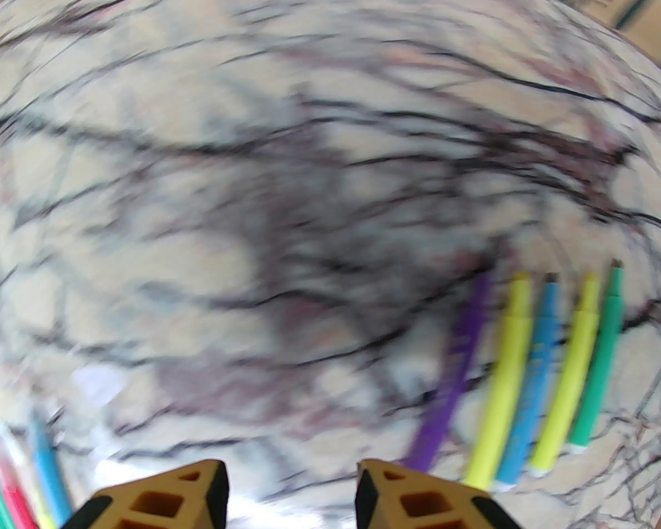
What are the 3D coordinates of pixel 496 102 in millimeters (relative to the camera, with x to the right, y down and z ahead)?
(108, -101, 201)

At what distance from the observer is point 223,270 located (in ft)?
0.59

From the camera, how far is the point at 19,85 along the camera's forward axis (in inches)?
7.51

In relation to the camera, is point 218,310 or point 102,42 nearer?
point 218,310

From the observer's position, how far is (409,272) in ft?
0.60

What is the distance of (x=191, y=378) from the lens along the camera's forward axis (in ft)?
0.56

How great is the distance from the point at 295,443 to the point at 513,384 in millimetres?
112

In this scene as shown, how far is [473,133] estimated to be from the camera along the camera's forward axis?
197mm

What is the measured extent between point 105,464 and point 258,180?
0.604 ft

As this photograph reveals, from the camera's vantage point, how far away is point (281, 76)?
0.643 ft

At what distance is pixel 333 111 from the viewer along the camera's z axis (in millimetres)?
194

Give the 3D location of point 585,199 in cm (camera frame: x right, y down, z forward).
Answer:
(16.9, -4.2, 19.6)

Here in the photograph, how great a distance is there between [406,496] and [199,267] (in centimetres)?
14.7

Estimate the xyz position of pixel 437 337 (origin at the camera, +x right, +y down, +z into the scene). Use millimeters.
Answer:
(54, 36, 179)

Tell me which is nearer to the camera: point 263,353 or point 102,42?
point 263,353

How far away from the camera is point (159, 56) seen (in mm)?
196

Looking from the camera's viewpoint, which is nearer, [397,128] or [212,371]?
[212,371]

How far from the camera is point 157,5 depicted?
0.669 feet

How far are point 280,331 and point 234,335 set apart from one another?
0.02 metres

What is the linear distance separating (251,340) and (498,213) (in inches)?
5.78

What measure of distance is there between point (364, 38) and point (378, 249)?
13.7cm
